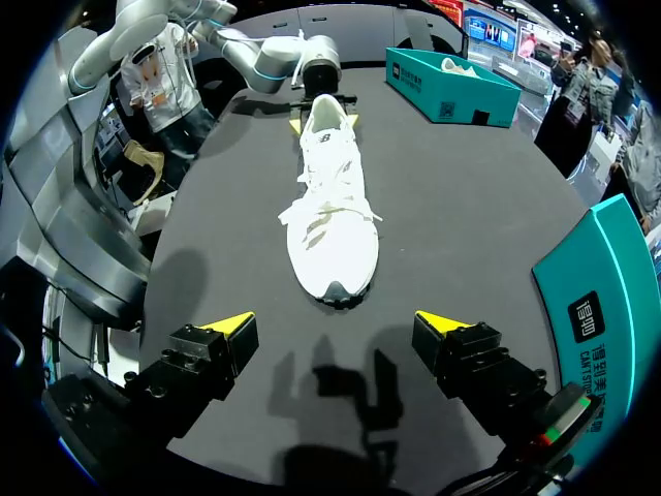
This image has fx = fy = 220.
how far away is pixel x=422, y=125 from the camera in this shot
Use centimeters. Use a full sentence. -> The distance between the lens and pixel x=422, y=125 is 44.0 centimeters.
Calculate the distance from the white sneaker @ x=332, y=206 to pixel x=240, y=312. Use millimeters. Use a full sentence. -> Pixel x=240, y=312 lies at a distance from the white sneaker @ x=332, y=206 of about 170 millimeters.
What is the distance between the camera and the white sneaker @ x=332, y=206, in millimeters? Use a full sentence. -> The white sneaker @ x=332, y=206 is at a depth of 217 millimeters.
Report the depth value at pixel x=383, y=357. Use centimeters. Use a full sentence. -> The estimated depth of pixel x=383, y=357 from the camera is 20.0 centimeters.
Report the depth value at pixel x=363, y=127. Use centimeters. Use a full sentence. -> From the lens, pixel x=363, y=127 is about 44.6 centimeters away.
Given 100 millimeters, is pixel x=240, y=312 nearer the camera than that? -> no
